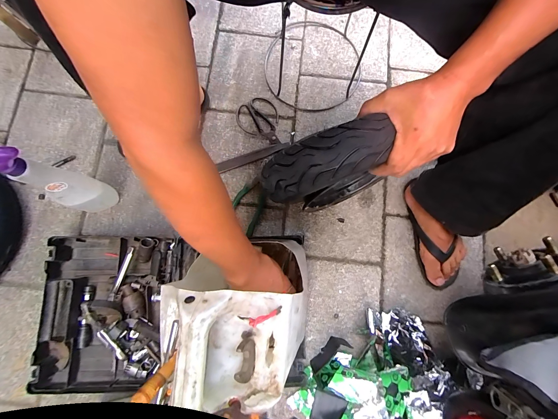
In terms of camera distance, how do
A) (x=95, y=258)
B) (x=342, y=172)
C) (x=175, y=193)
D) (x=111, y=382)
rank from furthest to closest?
(x=95, y=258) → (x=111, y=382) → (x=342, y=172) → (x=175, y=193)

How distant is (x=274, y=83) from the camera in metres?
0.750

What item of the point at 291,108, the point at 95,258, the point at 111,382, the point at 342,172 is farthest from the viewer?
the point at 291,108

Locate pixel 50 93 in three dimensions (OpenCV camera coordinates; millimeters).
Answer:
(-624, -317, 732)

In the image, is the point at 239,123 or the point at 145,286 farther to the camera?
the point at 239,123

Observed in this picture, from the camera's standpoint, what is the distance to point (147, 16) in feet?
0.616

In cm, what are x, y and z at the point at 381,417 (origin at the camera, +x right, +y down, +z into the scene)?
(21.0, 42.6, 55.0)

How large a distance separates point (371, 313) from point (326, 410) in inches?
8.91

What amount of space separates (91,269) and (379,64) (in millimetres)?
929

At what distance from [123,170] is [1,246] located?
30.0cm

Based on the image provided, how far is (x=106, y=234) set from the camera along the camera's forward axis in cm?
65.4

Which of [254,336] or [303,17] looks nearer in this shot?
[254,336]

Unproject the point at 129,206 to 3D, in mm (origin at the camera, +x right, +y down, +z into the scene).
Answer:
(-377, -7, 674)

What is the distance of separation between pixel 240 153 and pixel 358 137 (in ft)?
1.342

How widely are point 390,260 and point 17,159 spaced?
2.484ft

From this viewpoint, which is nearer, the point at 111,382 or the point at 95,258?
the point at 111,382

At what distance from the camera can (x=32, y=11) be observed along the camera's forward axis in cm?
30.9

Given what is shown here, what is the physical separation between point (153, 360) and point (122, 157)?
49.4cm

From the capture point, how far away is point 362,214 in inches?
26.76

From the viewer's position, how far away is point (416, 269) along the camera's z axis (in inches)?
25.61

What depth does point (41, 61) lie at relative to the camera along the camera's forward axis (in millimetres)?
752

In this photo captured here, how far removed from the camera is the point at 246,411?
30.7 cm

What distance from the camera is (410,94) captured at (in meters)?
0.347
